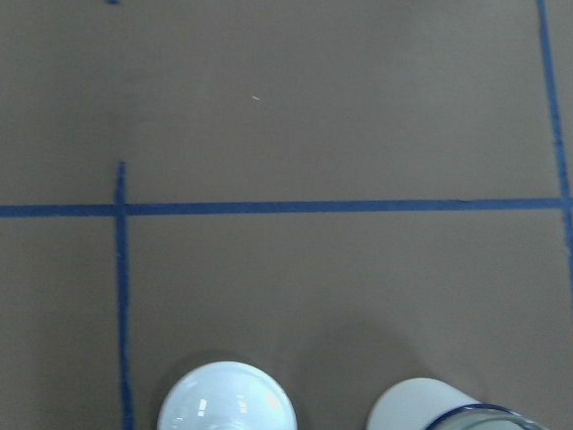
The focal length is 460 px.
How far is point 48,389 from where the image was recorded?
0.364m

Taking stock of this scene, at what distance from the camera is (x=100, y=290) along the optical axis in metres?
0.376

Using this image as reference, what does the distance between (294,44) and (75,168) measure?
218 mm

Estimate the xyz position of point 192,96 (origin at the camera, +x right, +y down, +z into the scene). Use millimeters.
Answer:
(-82, -103, 401)

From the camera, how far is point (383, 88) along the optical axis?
42.0 cm

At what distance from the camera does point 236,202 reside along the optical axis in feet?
1.300

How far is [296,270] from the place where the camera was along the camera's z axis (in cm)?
39.6

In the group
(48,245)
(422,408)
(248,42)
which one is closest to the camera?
(422,408)

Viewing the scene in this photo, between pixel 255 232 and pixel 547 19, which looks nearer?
pixel 255 232

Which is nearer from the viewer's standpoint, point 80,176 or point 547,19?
point 80,176

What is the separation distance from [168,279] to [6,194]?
149 mm

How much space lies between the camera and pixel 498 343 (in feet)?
1.344

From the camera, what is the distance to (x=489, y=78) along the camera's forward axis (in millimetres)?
432

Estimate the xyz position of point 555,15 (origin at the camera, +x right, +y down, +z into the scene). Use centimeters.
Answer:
(25.9, -19.2, 44.6)

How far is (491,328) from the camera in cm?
41.0

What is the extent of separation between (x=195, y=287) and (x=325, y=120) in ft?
0.605

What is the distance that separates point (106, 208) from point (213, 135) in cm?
10.8

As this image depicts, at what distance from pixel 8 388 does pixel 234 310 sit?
0.188 meters

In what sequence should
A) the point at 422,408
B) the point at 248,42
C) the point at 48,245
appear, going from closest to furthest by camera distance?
the point at 422,408, the point at 48,245, the point at 248,42

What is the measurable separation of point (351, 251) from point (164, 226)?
0.530 feet

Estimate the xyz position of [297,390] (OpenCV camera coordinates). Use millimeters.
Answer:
(9, 148, 387)

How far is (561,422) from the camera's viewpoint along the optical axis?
41.0cm

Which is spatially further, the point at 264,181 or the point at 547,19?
the point at 547,19
